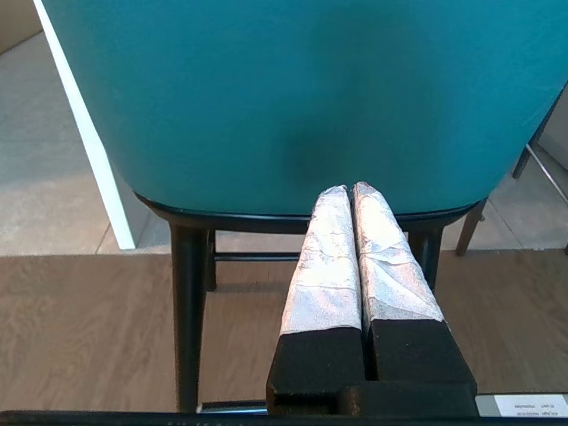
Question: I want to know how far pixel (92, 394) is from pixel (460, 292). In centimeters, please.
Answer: About 87.5 cm.

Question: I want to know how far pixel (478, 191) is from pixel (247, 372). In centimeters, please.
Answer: About 65.3 cm.

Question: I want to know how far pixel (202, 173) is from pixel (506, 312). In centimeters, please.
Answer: About 92.9 cm.

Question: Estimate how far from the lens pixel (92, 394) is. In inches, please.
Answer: 30.3 in, roughly.

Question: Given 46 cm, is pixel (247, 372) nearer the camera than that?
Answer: no

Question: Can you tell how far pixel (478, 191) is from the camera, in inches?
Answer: 13.0 in or so.

